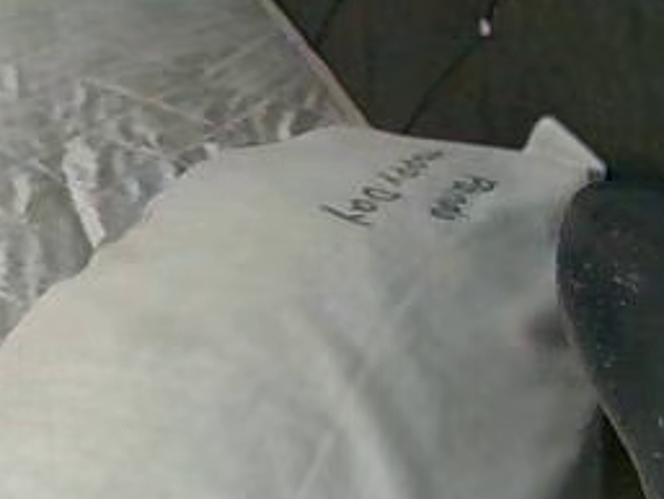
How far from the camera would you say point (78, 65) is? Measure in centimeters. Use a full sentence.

Looking through the camera, point (78, 65) is about 116 centimetres away.

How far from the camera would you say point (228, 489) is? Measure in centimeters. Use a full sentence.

Looking through the camera, point (228, 489) is about 42 centimetres away.

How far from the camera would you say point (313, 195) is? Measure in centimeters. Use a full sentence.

Looking through the camera, point (313, 195) is about 63 centimetres away.

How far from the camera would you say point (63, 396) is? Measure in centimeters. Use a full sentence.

Looking through the camera, point (63, 396) is about 47 centimetres away.

